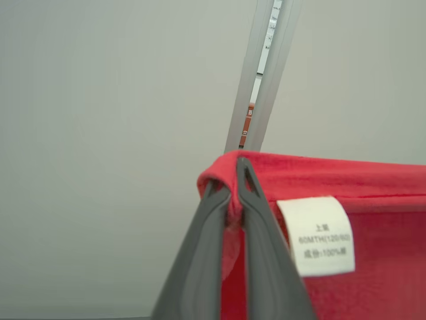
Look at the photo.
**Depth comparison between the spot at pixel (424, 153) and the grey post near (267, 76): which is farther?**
The spot at pixel (424, 153).

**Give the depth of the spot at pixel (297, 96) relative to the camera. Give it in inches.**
17in.

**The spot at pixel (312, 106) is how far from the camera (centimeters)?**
44cm.

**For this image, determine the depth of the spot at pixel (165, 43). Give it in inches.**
14in.

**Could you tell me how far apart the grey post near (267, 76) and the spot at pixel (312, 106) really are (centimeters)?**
12cm.

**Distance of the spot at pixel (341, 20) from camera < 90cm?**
Yes.

